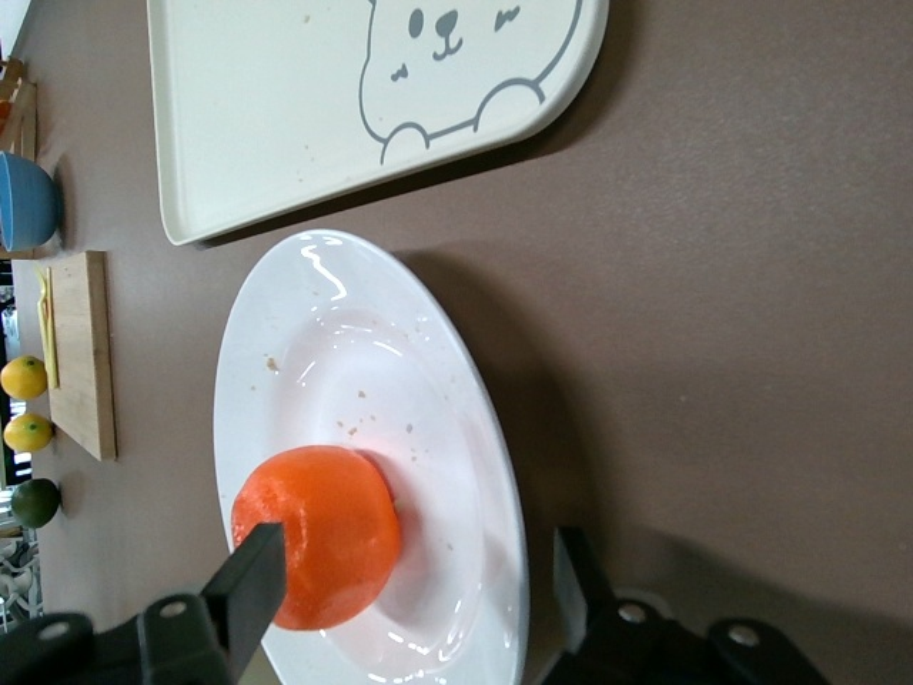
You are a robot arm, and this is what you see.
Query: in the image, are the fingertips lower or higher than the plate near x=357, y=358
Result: lower
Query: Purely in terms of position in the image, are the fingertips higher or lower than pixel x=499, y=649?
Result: higher
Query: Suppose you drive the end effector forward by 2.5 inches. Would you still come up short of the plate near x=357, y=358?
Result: yes
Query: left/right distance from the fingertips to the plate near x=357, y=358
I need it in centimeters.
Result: left: 3.6 centimeters
